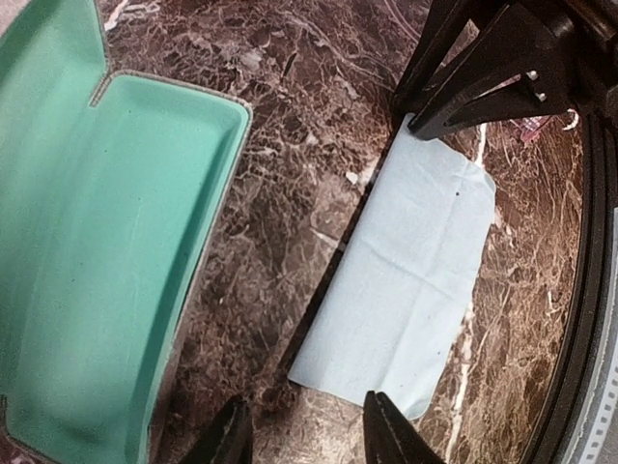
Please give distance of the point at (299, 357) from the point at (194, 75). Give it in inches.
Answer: 5.2 inches
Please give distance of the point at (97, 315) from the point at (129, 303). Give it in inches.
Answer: 0.6 inches
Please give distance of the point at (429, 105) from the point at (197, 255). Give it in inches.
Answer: 4.5 inches
